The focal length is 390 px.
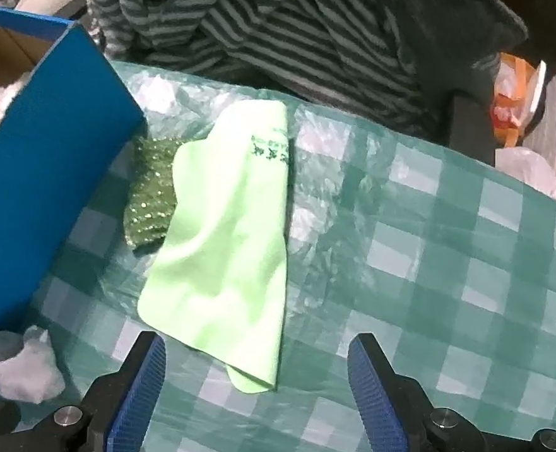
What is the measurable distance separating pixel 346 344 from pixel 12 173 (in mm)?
223

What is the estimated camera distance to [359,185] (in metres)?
0.26

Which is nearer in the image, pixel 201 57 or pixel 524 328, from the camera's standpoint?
pixel 524 328

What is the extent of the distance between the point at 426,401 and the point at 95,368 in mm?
227

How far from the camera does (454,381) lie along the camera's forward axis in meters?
0.22

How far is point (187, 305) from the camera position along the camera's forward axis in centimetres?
24.1

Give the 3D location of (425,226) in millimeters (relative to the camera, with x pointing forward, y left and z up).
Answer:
(248, -98, 0)

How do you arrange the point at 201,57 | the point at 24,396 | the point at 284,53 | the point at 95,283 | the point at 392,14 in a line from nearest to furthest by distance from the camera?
the point at 24,396, the point at 95,283, the point at 392,14, the point at 284,53, the point at 201,57

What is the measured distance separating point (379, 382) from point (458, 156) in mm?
219

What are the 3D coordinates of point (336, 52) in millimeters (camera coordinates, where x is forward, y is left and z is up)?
(431, -72, 208)

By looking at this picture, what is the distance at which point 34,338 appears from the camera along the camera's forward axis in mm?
216

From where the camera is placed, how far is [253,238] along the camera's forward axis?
0.790ft

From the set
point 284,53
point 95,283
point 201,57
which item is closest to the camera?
point 95,283

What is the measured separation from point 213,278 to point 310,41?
0.33m

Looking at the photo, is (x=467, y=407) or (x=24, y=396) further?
(x=467, y=407)

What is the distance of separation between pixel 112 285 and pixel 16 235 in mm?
76

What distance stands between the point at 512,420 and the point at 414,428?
207 millimetres

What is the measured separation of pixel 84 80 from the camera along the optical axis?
0.671ft

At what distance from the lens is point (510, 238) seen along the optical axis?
9.52 inches

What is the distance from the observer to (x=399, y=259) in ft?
0.80

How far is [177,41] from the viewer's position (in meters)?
0.46

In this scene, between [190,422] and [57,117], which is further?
[190,422]

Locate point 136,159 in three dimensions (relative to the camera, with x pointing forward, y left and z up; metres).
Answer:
(0.260, 0.099, 0.048)
